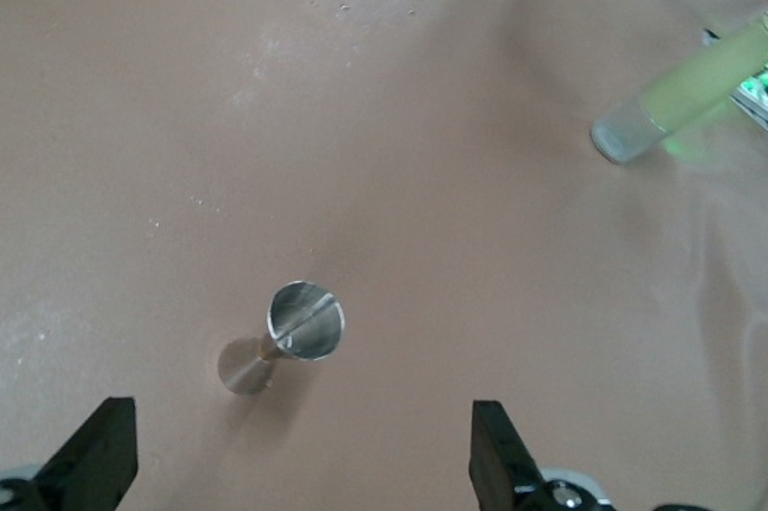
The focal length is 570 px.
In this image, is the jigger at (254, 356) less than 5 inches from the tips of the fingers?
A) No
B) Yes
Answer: A) No
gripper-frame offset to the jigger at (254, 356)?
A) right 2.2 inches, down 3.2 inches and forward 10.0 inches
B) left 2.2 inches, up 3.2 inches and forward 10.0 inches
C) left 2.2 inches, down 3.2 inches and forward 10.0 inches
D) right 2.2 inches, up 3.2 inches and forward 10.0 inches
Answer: C) left 2.2 inches, down 3.2 inches and forward 10.0 inches
